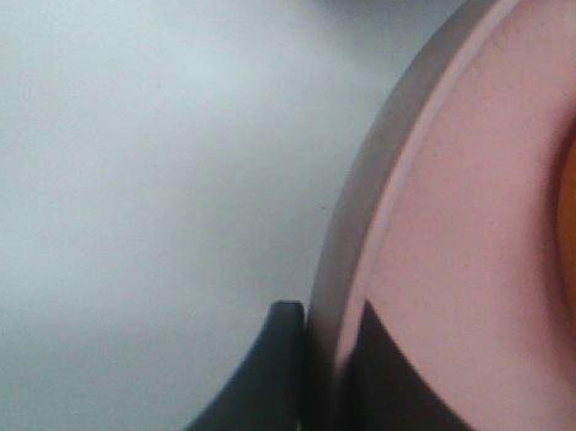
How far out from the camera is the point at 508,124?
0.488 feet

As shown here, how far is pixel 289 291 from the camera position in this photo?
0.277 meters

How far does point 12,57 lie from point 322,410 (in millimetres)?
160

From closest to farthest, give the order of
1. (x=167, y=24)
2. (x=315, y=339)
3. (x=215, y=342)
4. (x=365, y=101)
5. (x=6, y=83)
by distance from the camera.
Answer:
(x=315, y=339) → (x=6, y=83) → (x=167, y=24) → (x=215, y=342) → (x=365, y=101)

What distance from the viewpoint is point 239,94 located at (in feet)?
0.811

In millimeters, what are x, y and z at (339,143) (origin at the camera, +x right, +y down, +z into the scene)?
(24, -33, 280)

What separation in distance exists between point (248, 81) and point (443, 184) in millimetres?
128

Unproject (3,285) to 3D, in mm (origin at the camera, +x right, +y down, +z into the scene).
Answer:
(-94, 23, 211)

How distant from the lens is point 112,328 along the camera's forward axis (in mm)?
234

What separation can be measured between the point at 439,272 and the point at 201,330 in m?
0.136

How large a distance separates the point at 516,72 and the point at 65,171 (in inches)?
5.90

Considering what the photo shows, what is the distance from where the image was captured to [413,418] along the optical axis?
7.8 centimetres

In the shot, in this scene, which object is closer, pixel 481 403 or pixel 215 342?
pixel 481 403

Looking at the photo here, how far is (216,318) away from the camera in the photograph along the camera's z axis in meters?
0.259

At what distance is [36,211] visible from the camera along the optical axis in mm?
212

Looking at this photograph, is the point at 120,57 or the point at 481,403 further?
the point at 120,57

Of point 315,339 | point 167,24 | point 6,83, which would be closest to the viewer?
point 315,339

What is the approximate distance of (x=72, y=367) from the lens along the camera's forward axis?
0.229 metres

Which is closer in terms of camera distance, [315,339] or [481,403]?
[315,339]

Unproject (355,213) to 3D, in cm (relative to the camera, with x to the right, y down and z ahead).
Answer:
(1.2, 0.0, 10.5)

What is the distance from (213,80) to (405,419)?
0.185 meters

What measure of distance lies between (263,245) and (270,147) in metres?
0.042

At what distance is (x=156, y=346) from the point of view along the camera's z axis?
0.246 metres
